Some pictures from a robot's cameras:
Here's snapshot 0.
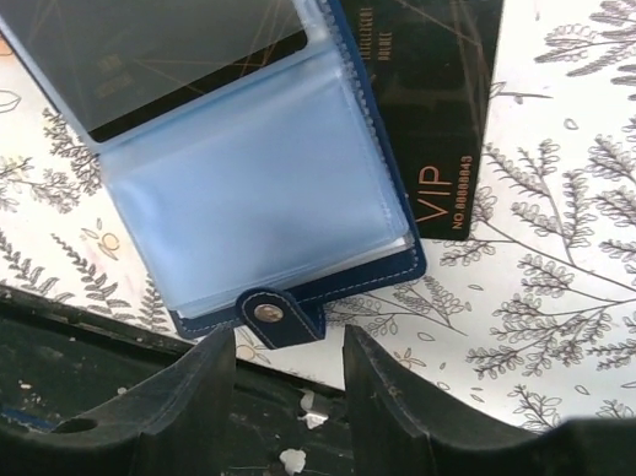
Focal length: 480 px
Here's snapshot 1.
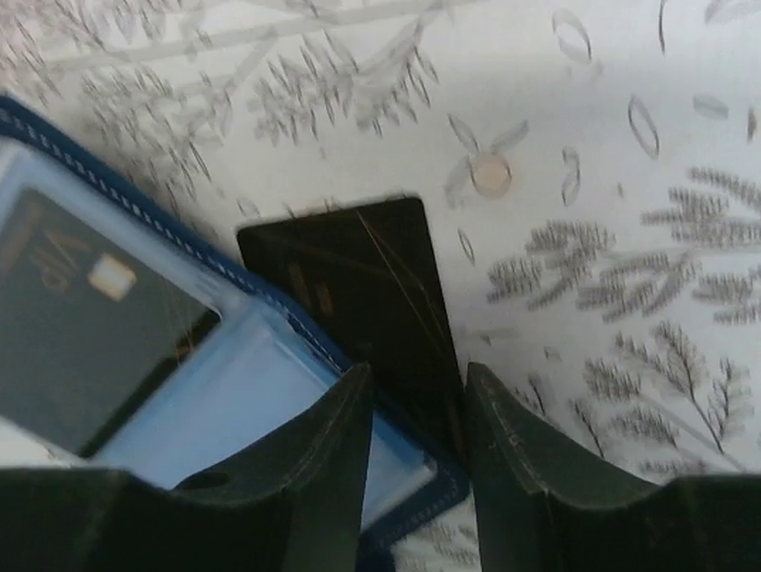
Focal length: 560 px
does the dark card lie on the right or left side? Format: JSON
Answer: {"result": "left"}
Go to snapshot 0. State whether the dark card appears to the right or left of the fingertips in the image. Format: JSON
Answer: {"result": "right"}
